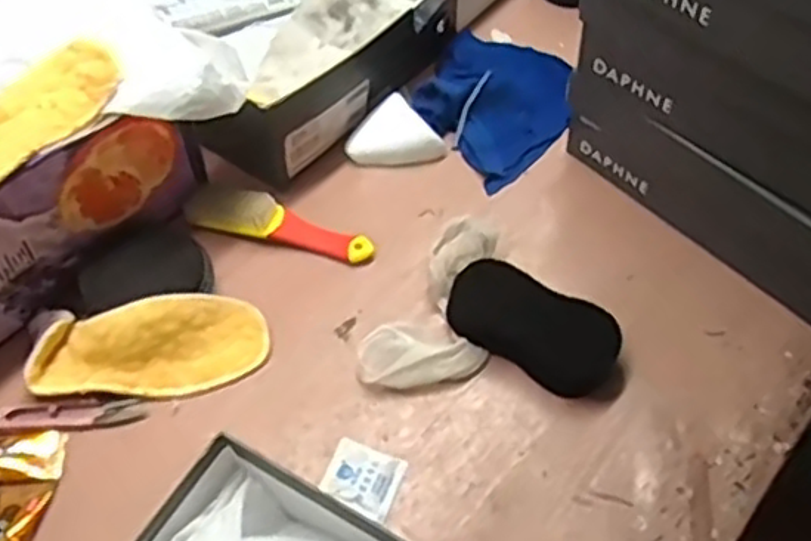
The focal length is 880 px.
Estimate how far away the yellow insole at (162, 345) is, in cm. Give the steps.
Edges: (28, 355), (270, 341)
True size: about 17.5 cm
Apparent size = sqrt((270 - 28)^2 + (355 - 341)^2) = 242 px
Distance from the camera = focal length * true size / apparent size = 880 * 17.5 / 242 = 63.6 cm
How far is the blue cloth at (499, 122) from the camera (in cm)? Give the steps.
Edges: (463, 158), (568, 63)
True size: about 13.2 cm
Apparent size = sqrt((568 - 463)^2 + (158 - 63)^2) = 142 px
Distance from the camera = focal length * true size / apparent size = 880 * 13.2 / 142 = 81.8 cm
